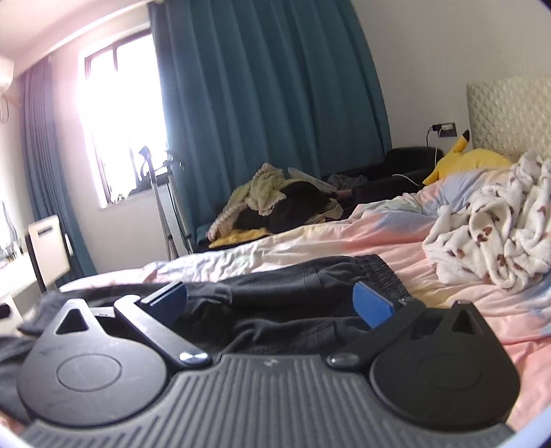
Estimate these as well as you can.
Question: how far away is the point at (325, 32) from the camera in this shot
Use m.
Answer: 1.6 m

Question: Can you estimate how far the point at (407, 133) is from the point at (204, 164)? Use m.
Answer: 1.5 m

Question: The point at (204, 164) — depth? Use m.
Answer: 1.7 m

